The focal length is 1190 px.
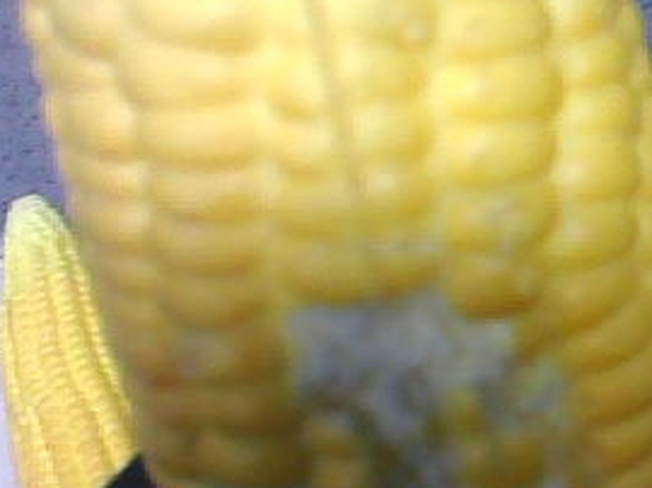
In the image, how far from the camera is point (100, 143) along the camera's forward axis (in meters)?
0.081

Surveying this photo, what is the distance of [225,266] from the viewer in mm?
80

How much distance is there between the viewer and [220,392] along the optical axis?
3.31 inches

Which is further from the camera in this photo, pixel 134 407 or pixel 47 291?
pixel 47 291

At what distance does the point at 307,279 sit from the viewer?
0.080m

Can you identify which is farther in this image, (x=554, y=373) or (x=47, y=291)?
(x=47, y=291)

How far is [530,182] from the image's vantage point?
0.080m

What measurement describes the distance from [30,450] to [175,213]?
0.298 metres

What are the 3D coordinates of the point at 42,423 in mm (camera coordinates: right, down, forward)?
(-81, 51, 363)

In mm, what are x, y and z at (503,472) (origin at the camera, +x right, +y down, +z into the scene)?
(12, 16, 83)

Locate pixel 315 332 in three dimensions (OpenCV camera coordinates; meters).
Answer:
(-0.001, 0.006, 0.081)

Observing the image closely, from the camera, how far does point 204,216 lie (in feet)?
0.261

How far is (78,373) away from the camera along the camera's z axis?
1.200 feet

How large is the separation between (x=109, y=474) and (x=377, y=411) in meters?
0.282

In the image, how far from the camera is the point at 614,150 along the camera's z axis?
8.3cm

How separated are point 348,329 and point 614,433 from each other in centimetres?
2.1

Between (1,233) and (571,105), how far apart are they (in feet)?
1.270

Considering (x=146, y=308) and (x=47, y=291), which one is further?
(x=47, y=291)

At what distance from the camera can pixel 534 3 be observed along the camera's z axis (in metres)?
0.079

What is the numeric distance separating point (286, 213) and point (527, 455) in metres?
0.024
